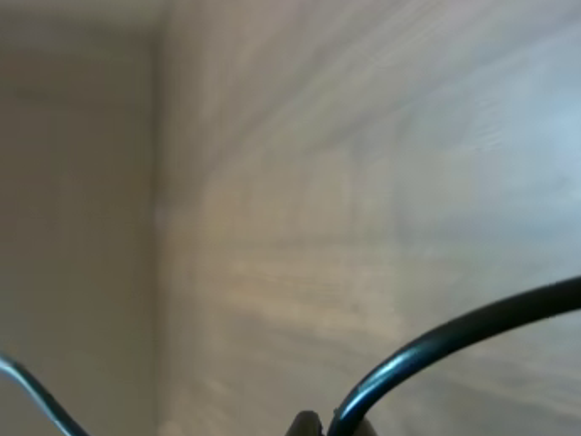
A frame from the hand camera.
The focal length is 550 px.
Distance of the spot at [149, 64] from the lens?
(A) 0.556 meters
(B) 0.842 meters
(B)
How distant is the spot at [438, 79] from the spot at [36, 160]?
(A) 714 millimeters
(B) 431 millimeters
(A)
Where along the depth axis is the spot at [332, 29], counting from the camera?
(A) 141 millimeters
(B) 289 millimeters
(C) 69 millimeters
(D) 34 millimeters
(B)
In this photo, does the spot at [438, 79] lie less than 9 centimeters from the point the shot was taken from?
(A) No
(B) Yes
(A)
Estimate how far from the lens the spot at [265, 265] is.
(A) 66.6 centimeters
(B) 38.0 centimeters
(B)
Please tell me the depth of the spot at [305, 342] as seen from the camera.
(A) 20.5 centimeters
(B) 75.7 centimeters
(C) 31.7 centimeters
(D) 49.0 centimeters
(C)
